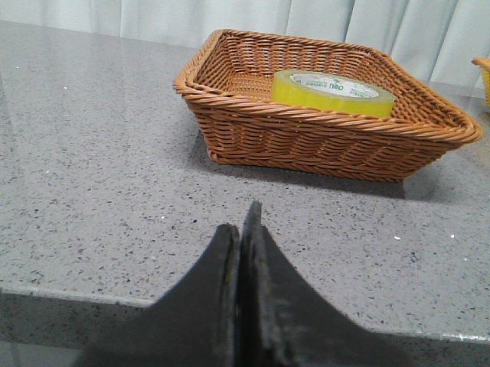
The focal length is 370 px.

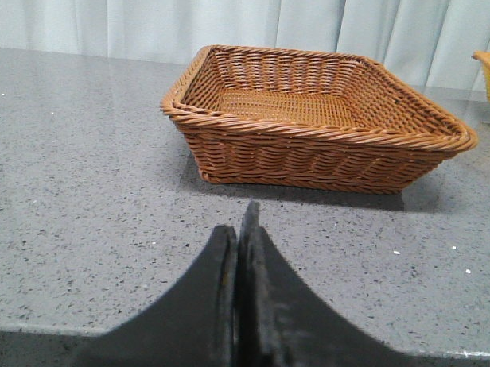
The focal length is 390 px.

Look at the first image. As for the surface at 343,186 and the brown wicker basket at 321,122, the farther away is the surface at 343,186.
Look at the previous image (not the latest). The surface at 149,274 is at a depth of 7.9 inches.
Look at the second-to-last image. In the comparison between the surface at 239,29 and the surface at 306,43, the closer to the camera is the surface at 306,43.
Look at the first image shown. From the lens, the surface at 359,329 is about 2.6 inches away.
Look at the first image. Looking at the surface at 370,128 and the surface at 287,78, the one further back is the surface at 287,78.
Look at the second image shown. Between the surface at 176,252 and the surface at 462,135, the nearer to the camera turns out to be the surface at 176,252.
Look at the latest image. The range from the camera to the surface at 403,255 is 10.3 inches.
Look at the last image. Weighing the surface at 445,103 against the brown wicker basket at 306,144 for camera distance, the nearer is the brown wicker basket at 306,144.
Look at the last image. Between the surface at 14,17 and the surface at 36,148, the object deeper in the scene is the surface at 14,17.
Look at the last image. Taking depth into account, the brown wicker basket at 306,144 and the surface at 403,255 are 3.9 inches apart.
